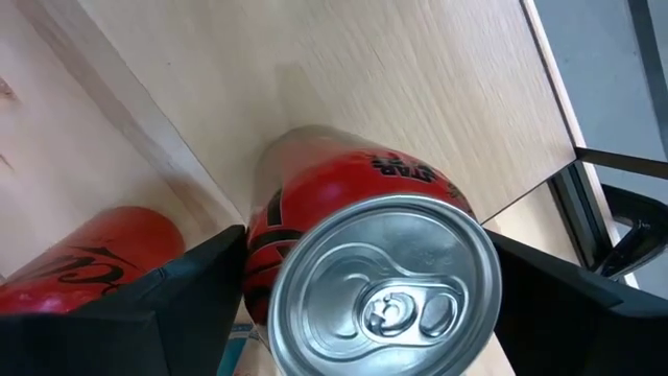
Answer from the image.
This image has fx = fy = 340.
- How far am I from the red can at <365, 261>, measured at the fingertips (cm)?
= 3.3
